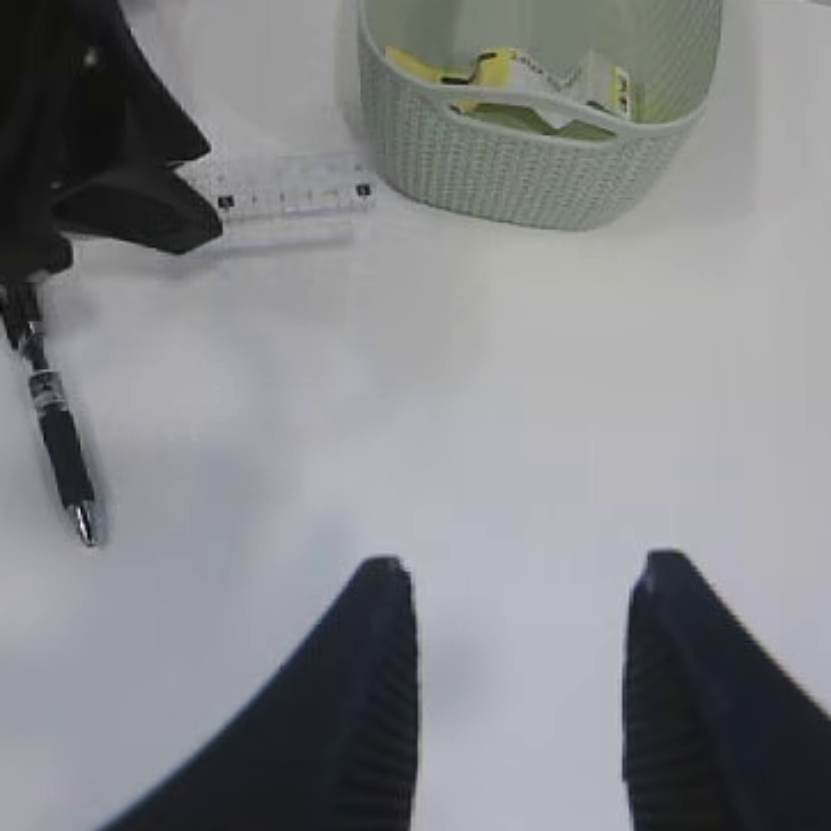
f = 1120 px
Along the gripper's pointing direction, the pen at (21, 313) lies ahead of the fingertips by 317 millimeters.
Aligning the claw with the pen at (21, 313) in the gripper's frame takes 188 millimeters left and 97 millimeters down.
